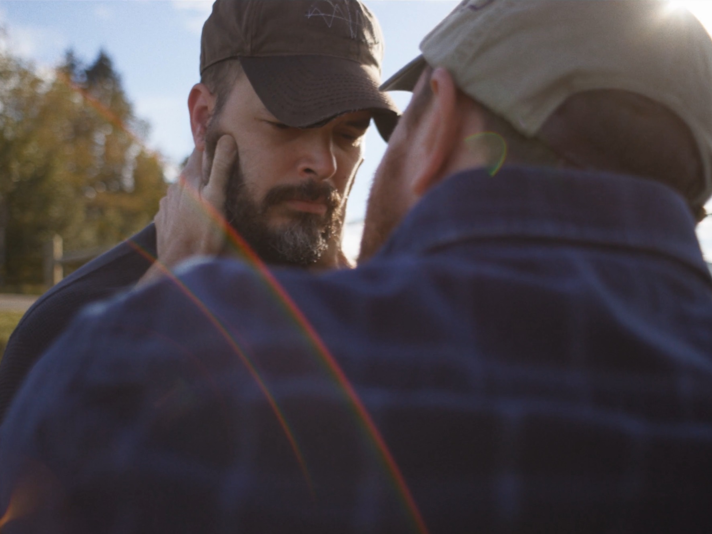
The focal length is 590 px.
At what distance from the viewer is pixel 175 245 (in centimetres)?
202

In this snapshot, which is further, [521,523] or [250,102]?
[250,102]

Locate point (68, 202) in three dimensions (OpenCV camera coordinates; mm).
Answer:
(-13988, -3139, 28031)

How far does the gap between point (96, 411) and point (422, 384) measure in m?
0.35

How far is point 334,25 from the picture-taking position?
237 centimetres

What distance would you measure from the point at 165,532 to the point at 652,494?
0.53m

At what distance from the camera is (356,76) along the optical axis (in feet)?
7.72

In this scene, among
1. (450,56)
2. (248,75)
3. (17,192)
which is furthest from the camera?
(17,192)

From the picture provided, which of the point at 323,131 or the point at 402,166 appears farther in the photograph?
the point at 323,131

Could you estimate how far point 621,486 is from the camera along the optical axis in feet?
2.14

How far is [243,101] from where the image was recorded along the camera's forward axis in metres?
2.39

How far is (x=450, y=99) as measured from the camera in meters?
0.97

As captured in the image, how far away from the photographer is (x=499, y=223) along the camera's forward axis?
745 millimetres

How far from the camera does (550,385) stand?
0.65 metres

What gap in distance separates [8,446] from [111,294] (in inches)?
51.2

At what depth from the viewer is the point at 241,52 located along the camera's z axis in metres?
2.38

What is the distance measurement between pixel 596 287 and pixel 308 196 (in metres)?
1.81

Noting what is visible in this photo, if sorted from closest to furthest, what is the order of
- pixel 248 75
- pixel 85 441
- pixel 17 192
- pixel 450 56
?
pixel 85 441
pixel 450 56
pixel 248 75
pixel 17 192

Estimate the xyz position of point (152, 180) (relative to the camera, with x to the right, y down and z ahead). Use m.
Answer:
(-12.91, -5.47, 36.88)

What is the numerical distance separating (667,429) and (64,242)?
31.5m

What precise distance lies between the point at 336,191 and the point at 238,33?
0.75 m

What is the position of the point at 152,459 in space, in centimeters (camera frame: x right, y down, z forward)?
(-22, 20, 62)

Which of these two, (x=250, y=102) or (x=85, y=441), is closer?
(x=85, y=441)
